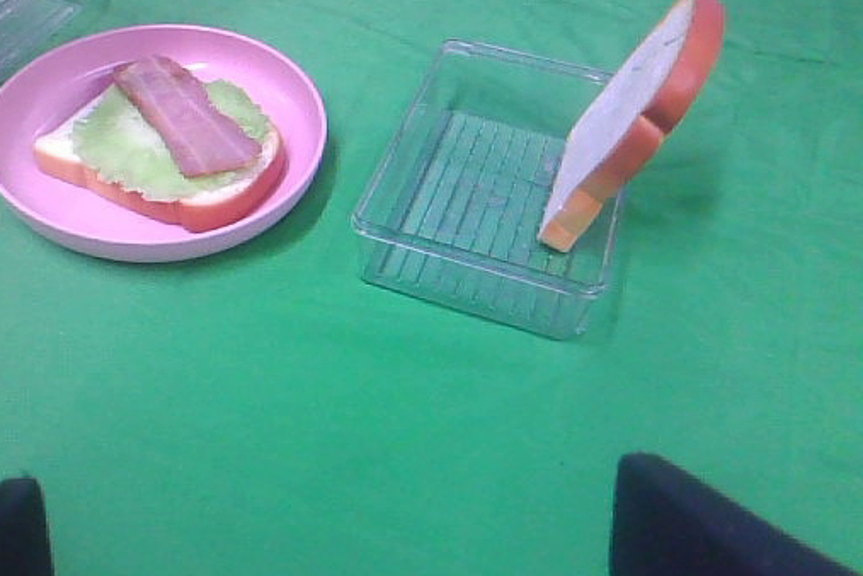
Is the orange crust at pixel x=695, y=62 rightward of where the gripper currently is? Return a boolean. True
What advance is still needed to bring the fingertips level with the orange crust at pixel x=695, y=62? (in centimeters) 31.9 cm from the fingertips.
